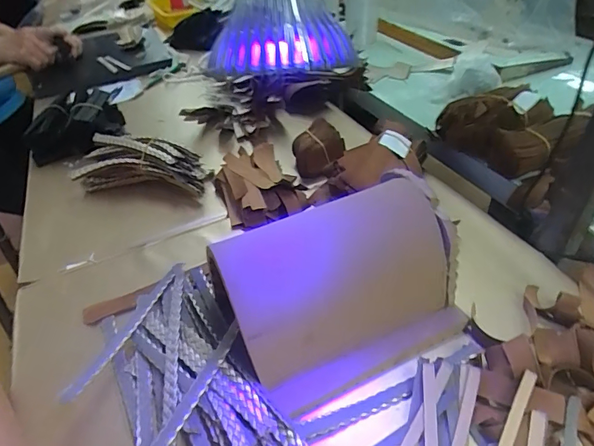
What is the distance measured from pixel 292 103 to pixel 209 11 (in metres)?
0.497

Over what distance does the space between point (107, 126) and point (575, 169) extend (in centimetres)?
63.7

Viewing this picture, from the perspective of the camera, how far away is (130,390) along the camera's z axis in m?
0.356

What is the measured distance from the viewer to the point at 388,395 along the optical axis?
342 millimetres

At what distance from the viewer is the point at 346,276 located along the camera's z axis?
1.269ft

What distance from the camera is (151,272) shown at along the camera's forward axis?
463 millimetres

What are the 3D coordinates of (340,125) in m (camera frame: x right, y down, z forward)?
(0.074, -0.166, 0.708)

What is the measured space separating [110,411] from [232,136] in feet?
1.480

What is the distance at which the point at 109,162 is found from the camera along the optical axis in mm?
580

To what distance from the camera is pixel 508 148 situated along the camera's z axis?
0.481m

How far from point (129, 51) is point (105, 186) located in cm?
51.1

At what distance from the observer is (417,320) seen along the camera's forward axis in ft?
1.249

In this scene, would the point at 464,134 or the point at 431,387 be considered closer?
the point at 431,387

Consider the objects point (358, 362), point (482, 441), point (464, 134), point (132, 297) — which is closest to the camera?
point (482, 441)

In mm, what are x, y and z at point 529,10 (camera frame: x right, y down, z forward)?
(418, -382, 749)

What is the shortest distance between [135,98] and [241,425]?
0.739 metres

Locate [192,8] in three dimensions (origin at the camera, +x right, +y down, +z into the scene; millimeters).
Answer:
(-285, -586, 1138)

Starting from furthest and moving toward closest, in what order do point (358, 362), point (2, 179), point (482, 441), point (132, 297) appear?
point (2, 179) > point (132, 297) > point (358, 362) > point (482, 441)

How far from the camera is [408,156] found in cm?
51.7

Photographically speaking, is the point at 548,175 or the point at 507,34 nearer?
the point at 548,175

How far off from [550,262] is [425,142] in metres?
0.208

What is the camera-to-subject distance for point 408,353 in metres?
0.368

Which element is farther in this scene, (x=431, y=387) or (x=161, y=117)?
(x=161, y=117)
